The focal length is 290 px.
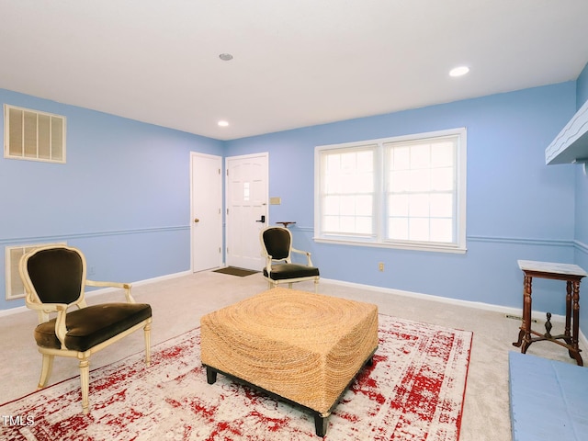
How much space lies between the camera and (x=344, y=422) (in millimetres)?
1672

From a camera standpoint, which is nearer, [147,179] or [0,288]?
[0,288]

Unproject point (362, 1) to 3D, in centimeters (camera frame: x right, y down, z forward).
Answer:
(44, -139, 188)

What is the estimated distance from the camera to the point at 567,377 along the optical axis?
1850 mm

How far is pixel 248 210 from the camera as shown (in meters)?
5.64

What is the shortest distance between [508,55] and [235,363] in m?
3.27

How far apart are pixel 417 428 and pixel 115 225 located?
4361 millimetres

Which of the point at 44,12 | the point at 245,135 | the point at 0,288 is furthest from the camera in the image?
the point at 245,135

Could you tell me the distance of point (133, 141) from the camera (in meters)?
4.47

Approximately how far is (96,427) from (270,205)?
13.2 ft

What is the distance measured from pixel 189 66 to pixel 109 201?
2519 millimetres

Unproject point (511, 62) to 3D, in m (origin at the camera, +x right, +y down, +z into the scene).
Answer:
(1.95, -1.42, 2.64)

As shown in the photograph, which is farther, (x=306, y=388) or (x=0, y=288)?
(x=0, y=288)

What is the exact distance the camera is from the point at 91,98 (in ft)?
11.7

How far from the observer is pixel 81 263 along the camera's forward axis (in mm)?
2326

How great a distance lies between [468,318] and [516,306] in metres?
0.63

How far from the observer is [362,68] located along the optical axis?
2.79 metres

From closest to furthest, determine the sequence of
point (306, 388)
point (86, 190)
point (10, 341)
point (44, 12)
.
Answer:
1. point (306, 388)
2. point (44, 12)
3. point (10, 341)
4. point (86, 190)

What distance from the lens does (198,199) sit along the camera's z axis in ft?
18.0

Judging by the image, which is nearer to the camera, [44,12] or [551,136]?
[44,12]

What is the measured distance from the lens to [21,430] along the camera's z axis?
1595 millimetres

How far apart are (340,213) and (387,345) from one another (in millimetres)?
2373

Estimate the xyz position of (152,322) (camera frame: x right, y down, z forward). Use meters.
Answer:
(-1.47, 1.07, 3.07)
